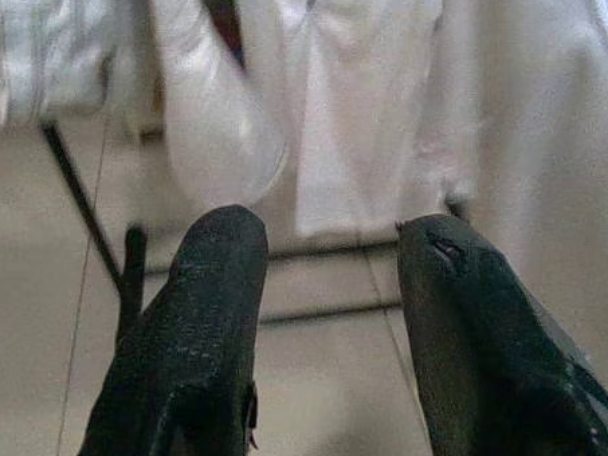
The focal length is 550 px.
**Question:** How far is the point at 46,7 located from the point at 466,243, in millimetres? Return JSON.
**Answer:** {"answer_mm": 469}

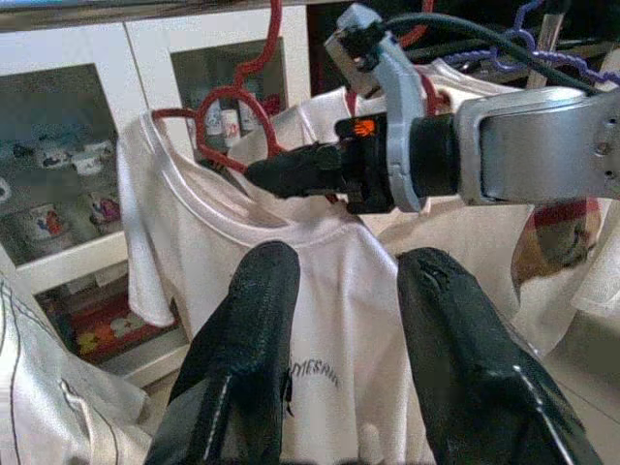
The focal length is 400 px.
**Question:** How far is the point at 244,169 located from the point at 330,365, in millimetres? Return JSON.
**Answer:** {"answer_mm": 168}

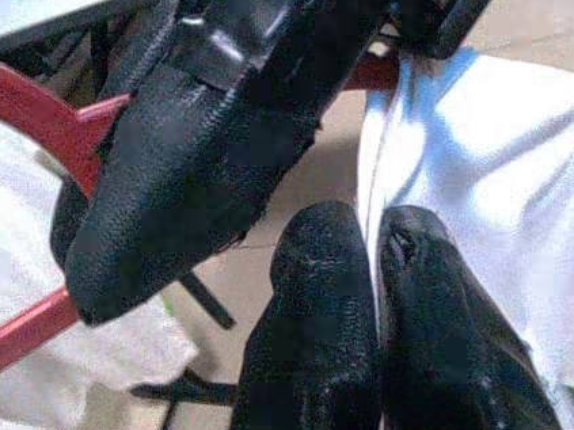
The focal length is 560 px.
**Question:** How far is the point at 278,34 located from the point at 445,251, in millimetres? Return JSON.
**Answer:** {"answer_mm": 42}

